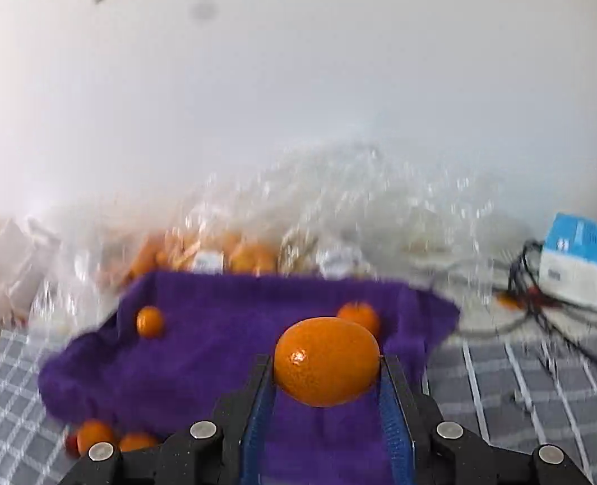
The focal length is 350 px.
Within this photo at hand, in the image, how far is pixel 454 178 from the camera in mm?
358

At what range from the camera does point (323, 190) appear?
0.456 m

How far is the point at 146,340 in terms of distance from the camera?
35.7 cm

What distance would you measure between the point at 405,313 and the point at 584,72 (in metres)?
0.450

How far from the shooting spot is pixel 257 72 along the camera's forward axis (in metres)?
0.441

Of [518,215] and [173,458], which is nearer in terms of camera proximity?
[173,458]

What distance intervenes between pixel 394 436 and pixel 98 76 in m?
0.643

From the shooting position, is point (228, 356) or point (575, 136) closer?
point (228, 356)

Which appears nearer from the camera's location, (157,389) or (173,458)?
(173,458)

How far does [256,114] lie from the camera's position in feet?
1.537

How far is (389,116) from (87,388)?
471 millimetres

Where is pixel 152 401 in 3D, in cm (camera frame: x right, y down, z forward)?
(-13.9, 14.3, 27.6)

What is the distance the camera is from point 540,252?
41.2 centimetres

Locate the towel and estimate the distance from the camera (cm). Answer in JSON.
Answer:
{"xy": [208, 361], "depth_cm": 31.8}

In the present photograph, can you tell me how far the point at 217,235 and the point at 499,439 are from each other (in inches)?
16.47

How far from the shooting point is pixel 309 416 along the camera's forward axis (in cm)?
24.5

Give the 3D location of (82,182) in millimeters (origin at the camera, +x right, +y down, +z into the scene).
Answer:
(-423, -126, 576)

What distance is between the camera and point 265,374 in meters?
0.102
